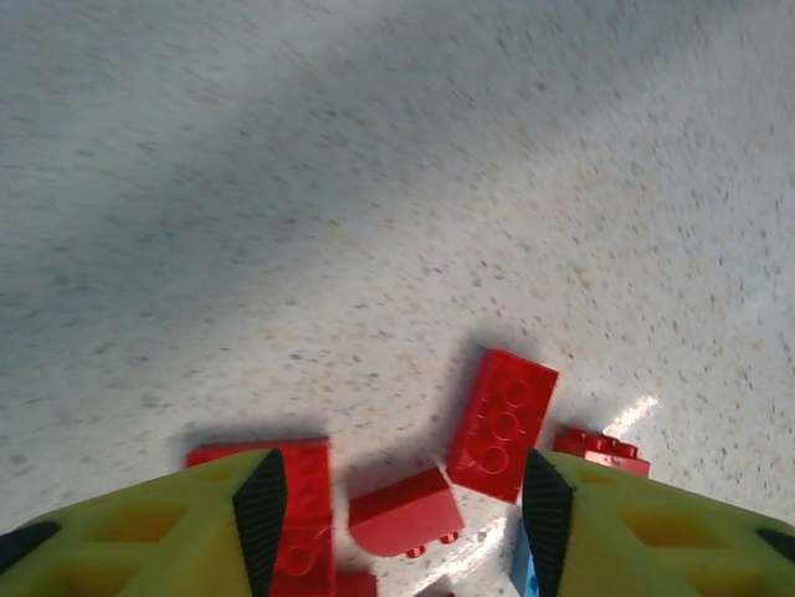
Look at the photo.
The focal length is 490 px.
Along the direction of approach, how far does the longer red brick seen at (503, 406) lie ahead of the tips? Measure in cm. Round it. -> 11 centimeters
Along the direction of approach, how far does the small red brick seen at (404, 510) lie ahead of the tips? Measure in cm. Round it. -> 7 centimeters
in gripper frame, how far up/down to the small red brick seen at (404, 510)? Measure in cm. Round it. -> 10 centimeters down
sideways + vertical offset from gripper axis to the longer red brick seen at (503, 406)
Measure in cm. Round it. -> 5 centimeters right, 7 centimeters down
